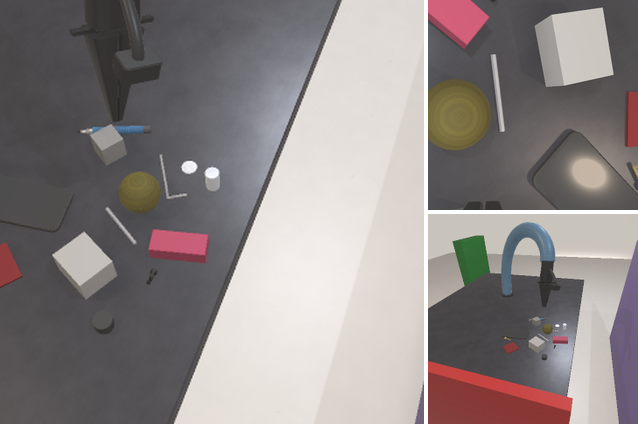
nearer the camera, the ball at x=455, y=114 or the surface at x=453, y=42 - the ball at x=455, y=114
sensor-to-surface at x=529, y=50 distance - 27 centimeters
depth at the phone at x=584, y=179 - 28 centimeters
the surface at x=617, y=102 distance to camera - 31 centimeters
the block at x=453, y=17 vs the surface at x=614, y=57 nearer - the block at x=453, y=17
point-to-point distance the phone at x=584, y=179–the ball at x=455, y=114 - 16 centimeters
